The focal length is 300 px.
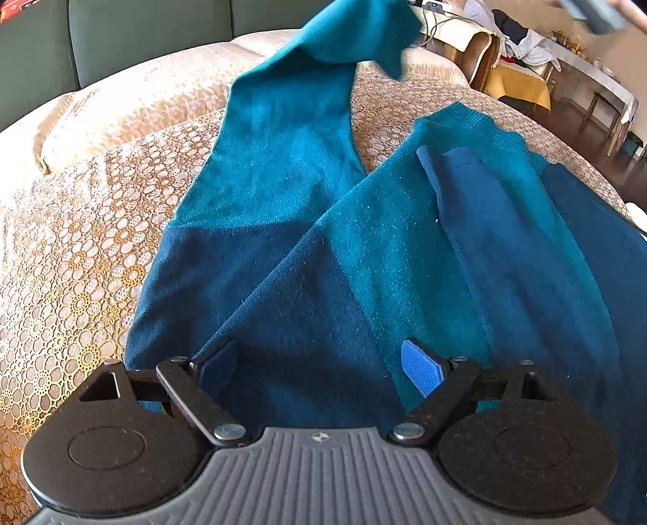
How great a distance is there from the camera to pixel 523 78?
1035 mm

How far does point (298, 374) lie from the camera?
0.137 meters

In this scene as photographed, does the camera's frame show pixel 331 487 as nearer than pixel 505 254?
Yes

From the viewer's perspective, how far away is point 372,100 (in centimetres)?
36.6

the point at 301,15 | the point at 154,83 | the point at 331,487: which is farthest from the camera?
the point at 301,15

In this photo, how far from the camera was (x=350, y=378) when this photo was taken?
5.39 inches

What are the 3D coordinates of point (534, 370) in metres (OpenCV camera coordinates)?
(0.069, 0.035, 0.077)

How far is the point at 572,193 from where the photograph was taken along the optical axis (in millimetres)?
283

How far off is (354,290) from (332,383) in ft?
0.169

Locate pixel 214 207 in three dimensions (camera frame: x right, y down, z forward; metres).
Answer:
(-0.080, -0.040, 0.209)

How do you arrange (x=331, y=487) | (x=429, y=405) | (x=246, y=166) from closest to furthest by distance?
1. (x=331, y=487)
2. (x=429, y=405)
3. (x=246, y=166)

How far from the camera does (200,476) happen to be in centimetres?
4.2

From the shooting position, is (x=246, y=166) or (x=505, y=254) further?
(x=246, y=166)

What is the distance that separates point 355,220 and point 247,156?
0.421 feet

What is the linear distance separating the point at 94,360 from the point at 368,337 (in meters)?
0.164

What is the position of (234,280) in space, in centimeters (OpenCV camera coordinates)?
(-5.2, 1.0, 17.0)

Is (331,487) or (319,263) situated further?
(319,263)

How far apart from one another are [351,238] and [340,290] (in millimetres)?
34

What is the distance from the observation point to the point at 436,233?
0.198m

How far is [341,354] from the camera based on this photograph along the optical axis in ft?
0.469

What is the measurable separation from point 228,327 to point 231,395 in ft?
0.109

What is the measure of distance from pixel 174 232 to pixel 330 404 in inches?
5.68

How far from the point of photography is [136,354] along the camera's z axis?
132 mm
